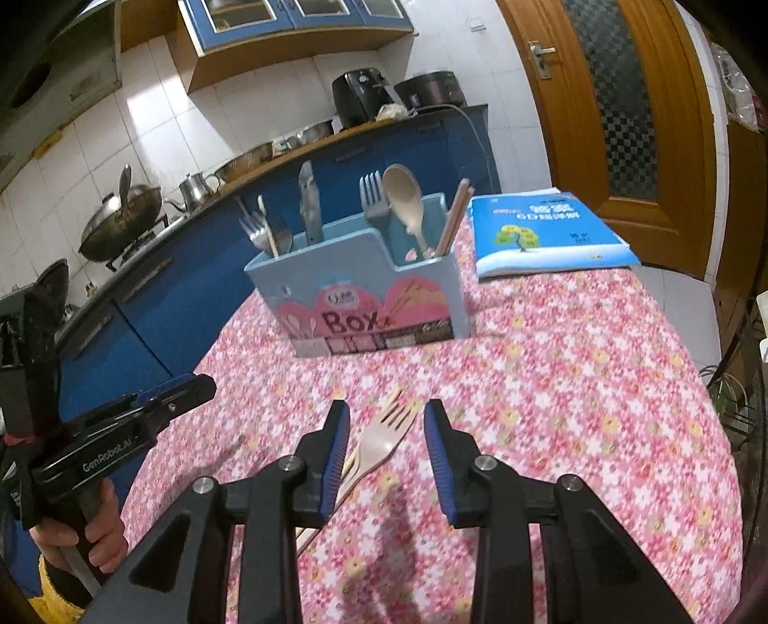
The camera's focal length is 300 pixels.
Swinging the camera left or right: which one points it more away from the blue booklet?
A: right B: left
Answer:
B
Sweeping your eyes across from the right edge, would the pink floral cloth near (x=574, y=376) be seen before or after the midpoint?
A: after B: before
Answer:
B
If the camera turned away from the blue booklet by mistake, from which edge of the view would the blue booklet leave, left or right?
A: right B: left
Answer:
A
